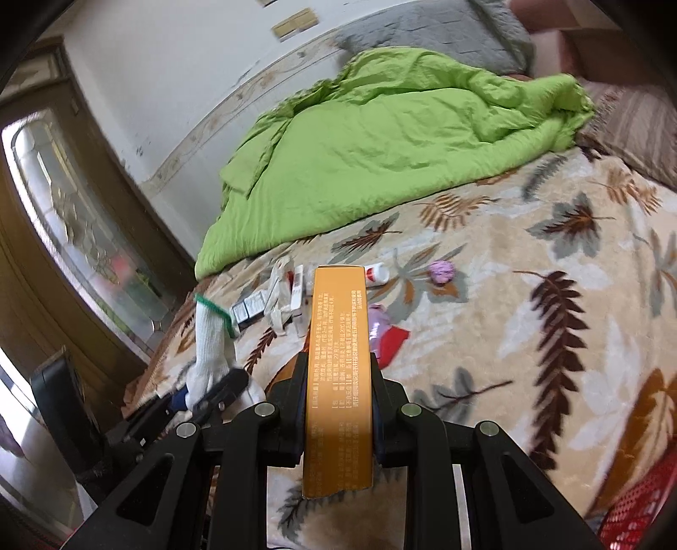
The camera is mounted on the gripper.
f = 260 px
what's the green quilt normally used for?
it's normally used to keep someone warm in bed.
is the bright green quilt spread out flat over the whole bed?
no, it's bunched up
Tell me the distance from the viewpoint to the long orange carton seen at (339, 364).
9.8 centimetres from the camera.
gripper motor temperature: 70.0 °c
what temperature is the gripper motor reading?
the gripper motor is reading 70.0 °c.
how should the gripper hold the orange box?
gently, so it doesn't get crushed
